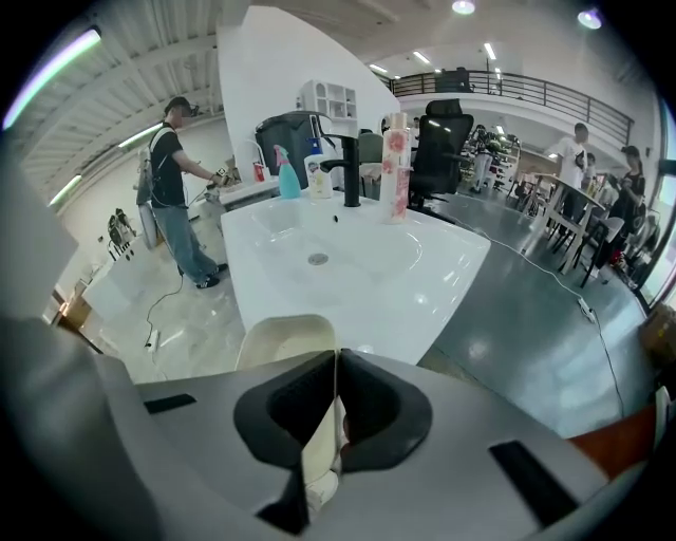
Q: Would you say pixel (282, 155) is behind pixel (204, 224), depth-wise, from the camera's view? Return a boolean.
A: False
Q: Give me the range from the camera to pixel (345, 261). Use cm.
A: 23.8 cm.
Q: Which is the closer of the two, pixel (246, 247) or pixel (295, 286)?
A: Pixel (295, 286).
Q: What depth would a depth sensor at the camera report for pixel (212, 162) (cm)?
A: 293.2 cm.
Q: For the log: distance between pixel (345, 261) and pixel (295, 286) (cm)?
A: 8.3 cm.
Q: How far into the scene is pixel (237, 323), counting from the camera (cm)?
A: 101.4 cm.
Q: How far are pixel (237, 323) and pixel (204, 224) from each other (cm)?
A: 345.1 cm.
